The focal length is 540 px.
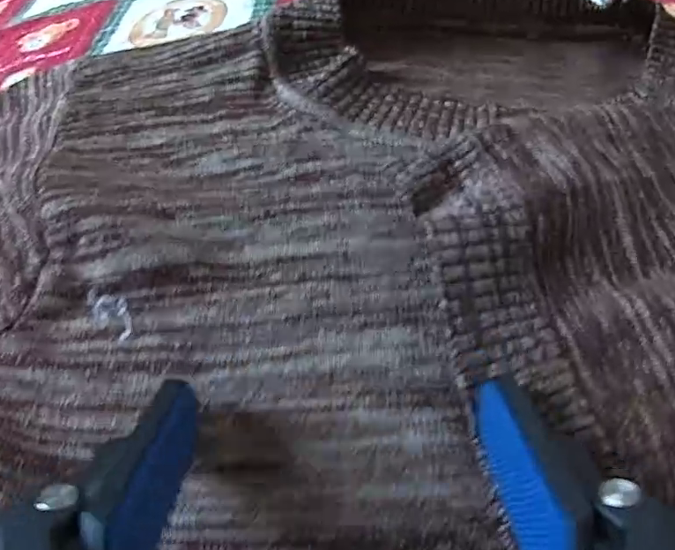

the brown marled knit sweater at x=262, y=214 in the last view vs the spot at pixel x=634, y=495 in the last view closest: The spot at pixel x=634, y=495 in the last view
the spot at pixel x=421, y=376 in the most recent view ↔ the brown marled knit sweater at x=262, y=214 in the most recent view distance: 6.7 cm
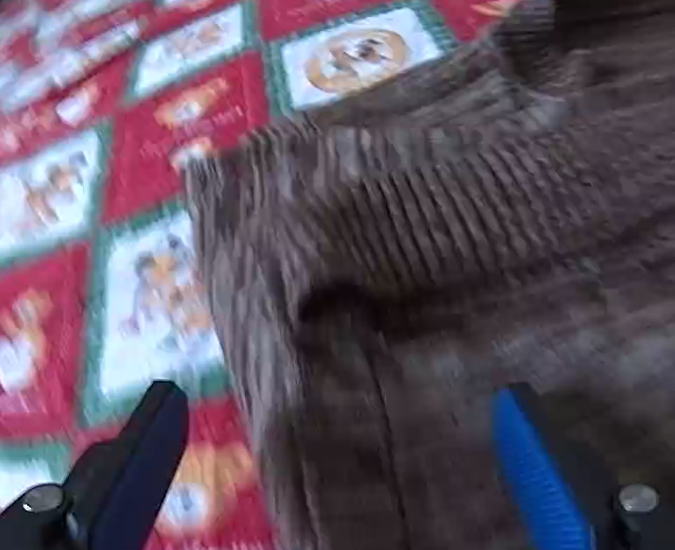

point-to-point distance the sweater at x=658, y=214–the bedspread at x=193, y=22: 30.0 cm
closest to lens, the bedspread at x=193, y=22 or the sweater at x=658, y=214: The sweater
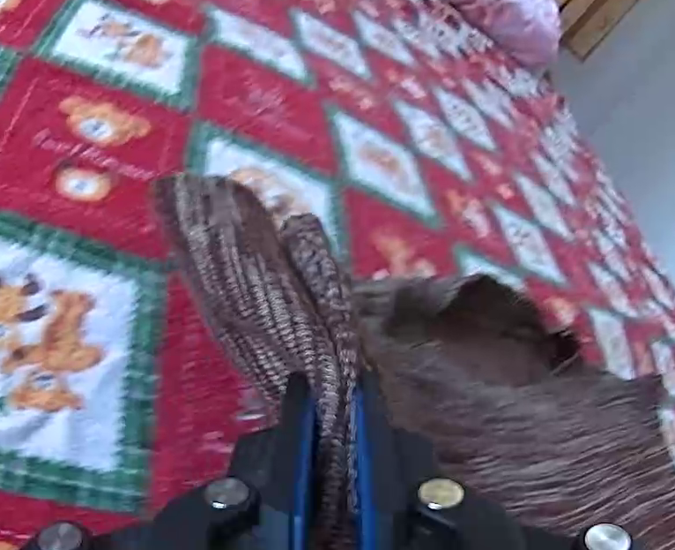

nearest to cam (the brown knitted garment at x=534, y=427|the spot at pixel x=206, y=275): The spot at pixel x=206, y=275
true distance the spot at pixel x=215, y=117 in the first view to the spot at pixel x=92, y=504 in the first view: 14.7 cm
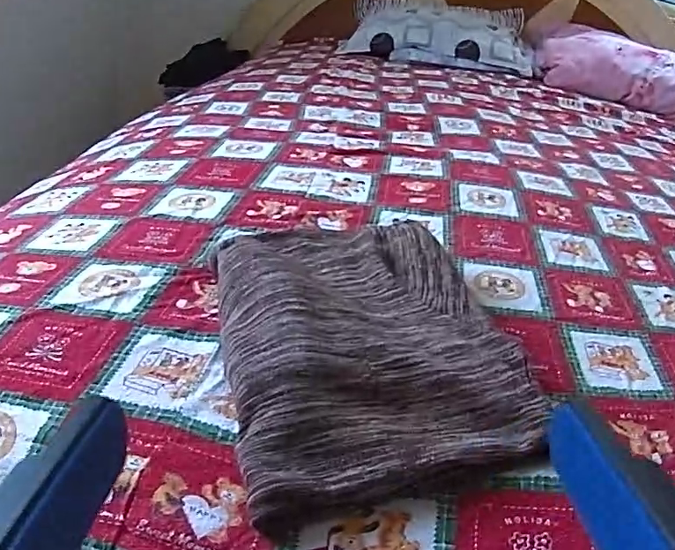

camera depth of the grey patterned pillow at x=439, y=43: 156.1 cm
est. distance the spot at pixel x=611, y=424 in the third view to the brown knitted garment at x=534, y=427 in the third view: 11.0 cm
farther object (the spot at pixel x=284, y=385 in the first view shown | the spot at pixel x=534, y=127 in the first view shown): The spot at pixel x=534, y=127 in the first view shown
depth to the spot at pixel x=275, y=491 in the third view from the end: 11.8 cm
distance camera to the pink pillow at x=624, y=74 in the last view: 141.2 cm
